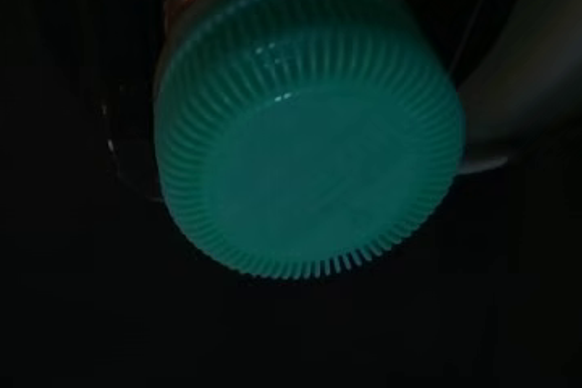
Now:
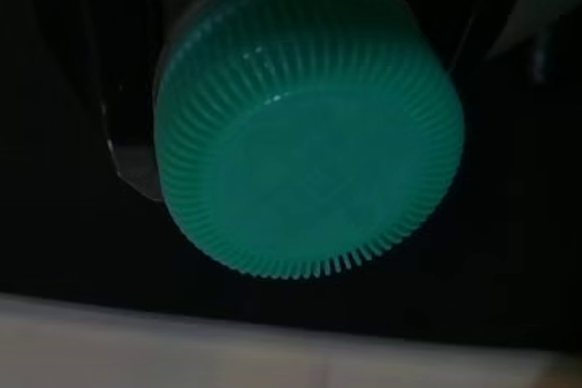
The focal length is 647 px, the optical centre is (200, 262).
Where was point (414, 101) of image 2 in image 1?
on the gripper
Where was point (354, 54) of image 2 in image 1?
on the gripper
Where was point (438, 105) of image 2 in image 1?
on the gripper
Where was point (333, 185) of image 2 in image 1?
on the gripper
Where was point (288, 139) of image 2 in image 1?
on the gripper
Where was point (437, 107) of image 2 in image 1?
on the gripper
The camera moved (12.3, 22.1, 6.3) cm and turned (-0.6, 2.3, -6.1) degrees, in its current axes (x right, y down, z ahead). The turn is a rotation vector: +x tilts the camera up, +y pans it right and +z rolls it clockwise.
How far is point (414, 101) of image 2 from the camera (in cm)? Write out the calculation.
Same point in image 1: it moves with the camera, so can't triangulate
Estimated depth ≈ 6.6 cm
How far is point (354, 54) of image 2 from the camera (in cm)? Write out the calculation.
Same point in image 1: it moves with the camera, so can't triangulate
Estimated depth ≈ 6.3 cm
